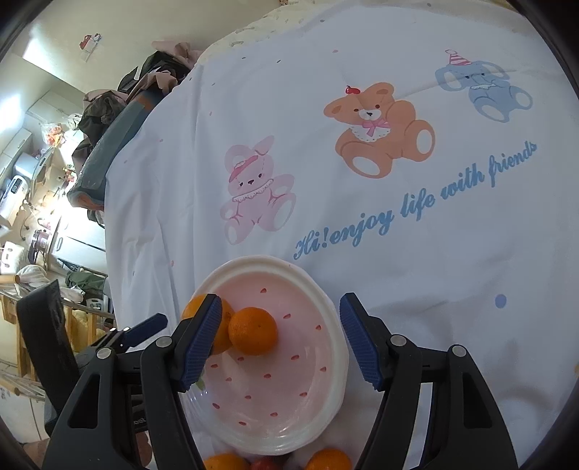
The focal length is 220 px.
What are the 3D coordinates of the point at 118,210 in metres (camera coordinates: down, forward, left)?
(-0.063, 0.383, 0.348)

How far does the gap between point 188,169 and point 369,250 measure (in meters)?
0.33

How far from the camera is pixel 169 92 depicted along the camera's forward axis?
25.04 inches

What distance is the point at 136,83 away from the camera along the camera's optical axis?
75.2cm

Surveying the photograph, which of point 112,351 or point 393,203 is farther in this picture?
point 393,203

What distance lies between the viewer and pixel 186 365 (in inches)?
2.64

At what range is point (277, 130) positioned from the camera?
0.905ft

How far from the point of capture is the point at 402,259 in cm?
15.0

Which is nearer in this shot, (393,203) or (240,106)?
(393,203)

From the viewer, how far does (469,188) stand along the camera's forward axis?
12.8cm

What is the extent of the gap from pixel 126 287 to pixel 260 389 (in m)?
0.33

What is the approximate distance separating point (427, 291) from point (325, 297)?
7.8 centimetres

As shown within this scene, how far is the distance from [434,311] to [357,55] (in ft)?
1.15

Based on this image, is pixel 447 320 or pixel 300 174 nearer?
pixel 447 320

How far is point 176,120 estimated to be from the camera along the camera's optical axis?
455 millimetres

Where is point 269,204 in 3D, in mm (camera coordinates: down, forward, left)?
(-40, 247, 13)

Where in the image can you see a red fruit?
(266,463)

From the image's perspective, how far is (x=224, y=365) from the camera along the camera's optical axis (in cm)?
21.4
